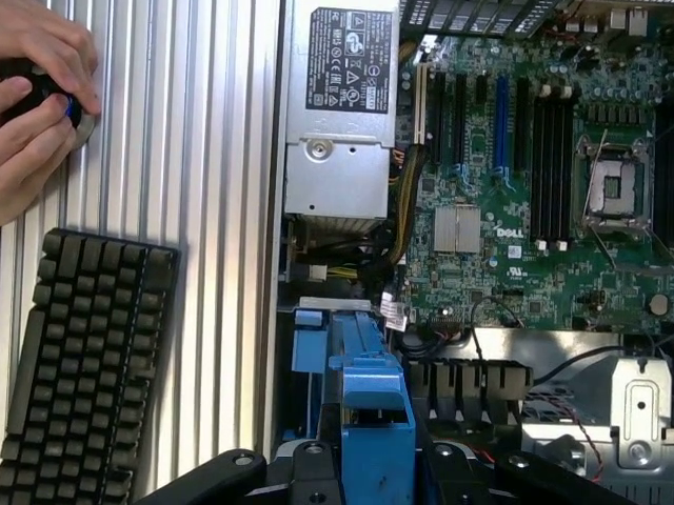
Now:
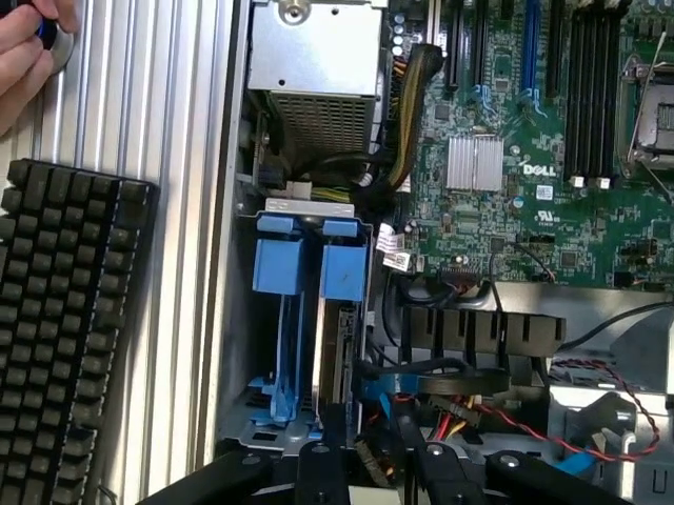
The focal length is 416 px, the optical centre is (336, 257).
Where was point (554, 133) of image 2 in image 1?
[521, 201]
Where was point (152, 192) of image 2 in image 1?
[175, 257]
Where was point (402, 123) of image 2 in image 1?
[400, 212]
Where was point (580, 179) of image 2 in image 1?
[543, 243]
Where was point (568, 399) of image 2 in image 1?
[536, 433]
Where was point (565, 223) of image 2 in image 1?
[531, 277]
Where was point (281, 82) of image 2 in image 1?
[311, 207]
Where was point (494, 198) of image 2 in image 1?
[473, 257]
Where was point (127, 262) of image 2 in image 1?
[156, 321]
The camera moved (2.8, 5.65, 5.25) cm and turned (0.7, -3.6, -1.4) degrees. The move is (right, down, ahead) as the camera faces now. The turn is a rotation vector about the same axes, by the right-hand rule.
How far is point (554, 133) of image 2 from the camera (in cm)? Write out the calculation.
In image 1: (521, 201)
Lens distortion: small
Without the rotation = (521, 201) rotated by (-0.7, 3.6, 1.4) degrees = (554, 210)
Parallax in y = 210 - 133 = 77 px
Pixels from centre = 210 - 257 = -47 px
Depth = (focal length * move down - pixels from centre * move ahead) / parallax = (416 * 5.65 - (-47) * 5.25) / 77 = (2350.4 - (-246.75)) / 77 = 2597.15 / 77 = 33.7 cm
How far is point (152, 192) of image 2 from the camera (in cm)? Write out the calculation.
In image 1: (175, 257)
Lens distortion: small
Without the rotation = (175, 257) rotated by (-0.7, 3.6, 1.4) degrees = (204, 258)
Parallax in y = 258 - 192 = 66 px
Pixels from centre = 258 - 257 = 1 px
Depth = (focal length * move down - pixels from centre * move ahead) / parallax = (416 * 5.65 - 1 * 5.25) / 66 = (2350.4 - 5.25) / 66 = 2345.15 / 66 = 35.5 cm
